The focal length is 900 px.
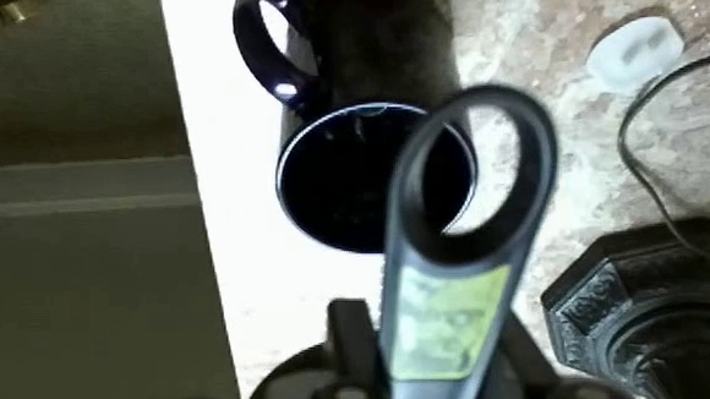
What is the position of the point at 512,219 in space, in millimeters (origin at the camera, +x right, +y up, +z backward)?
(23, -3, -139)

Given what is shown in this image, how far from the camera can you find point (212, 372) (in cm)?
90.5

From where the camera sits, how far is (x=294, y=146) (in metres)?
0.359

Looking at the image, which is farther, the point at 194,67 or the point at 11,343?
the point at 11,343

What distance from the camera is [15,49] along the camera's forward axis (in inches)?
42.00

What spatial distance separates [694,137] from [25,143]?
2.997ft

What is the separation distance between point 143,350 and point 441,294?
84.4 centimetres

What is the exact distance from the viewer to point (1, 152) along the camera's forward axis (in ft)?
3.836

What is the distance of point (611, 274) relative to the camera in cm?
52.2

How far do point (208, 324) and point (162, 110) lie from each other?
32.1cm

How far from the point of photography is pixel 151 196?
3.714 feet

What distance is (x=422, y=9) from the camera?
1.347 feet

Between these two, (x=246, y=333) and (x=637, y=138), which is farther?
(x=246, y=333)

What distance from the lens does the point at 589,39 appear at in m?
0.443

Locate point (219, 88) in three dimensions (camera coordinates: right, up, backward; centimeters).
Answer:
(-6.8, 5.5, -45.0)

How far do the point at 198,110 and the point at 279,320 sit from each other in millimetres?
167

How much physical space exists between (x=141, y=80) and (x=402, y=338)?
1019 mm

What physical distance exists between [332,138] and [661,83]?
169 millimetres

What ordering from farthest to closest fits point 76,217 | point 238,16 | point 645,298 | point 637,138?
point 76,217, point 645,298, point 637,138, point 238,16

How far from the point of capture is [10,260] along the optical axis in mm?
1059

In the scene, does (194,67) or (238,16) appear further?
(194,67)

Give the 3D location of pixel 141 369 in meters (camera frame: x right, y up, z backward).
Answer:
(-0.224, -0.178, -0.915)

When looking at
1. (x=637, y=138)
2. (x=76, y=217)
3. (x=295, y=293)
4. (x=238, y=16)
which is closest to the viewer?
(x=238, y=16)
